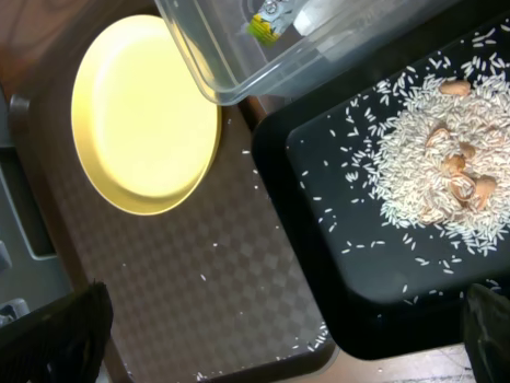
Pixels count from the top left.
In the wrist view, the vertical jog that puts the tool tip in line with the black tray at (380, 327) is 14.0 cm down.
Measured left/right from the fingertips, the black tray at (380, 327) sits 7.5 cm right.
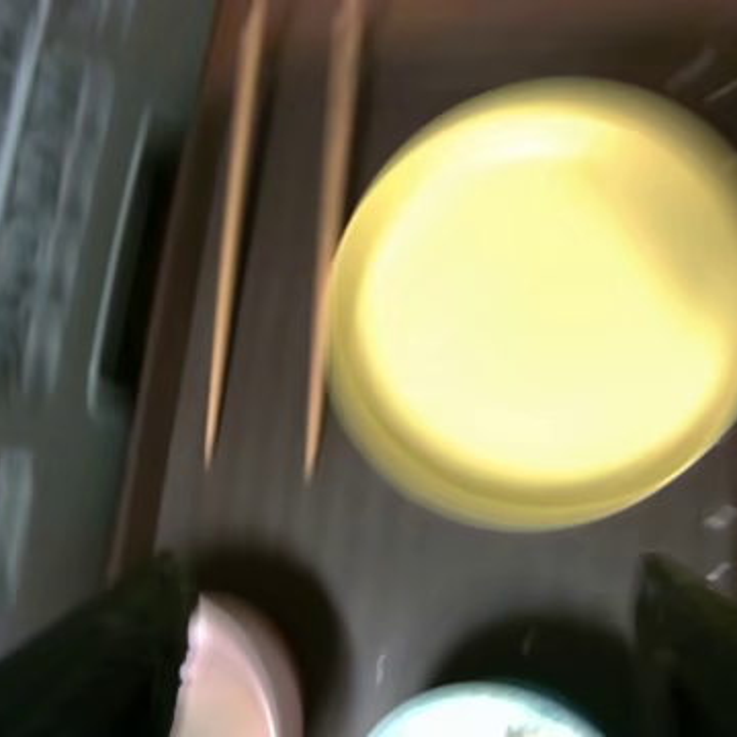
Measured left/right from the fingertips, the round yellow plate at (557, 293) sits 6.7 cm right.
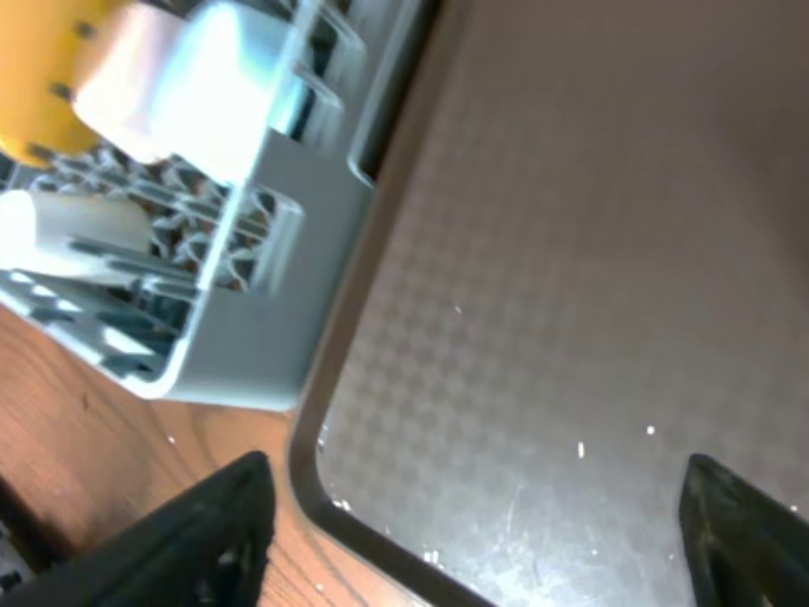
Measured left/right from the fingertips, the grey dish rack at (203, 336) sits 14.9 cm left.
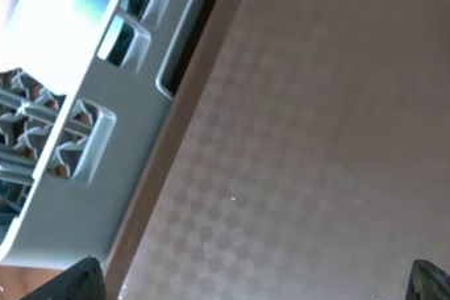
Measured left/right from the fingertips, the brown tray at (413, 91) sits 11.3 cm right.
